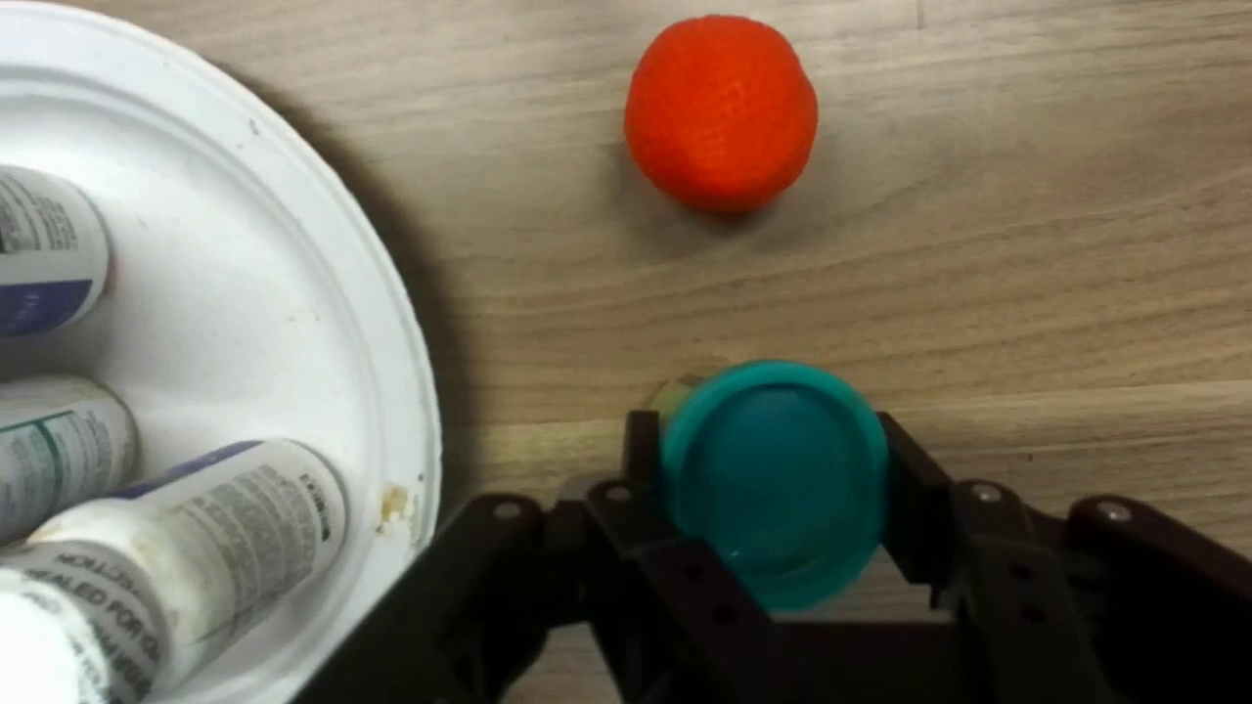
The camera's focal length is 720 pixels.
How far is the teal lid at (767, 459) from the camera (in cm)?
15.1
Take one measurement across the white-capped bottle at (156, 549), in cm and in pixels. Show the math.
True span ~ 4.3 cm
Edges: (131, 487), (203, 664)
Span in the image = sqrt((203 - 131)**2 + (664 - 487)**2) = 191 px
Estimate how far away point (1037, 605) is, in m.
0.089
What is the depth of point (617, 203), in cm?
19.9
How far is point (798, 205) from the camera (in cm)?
19.6
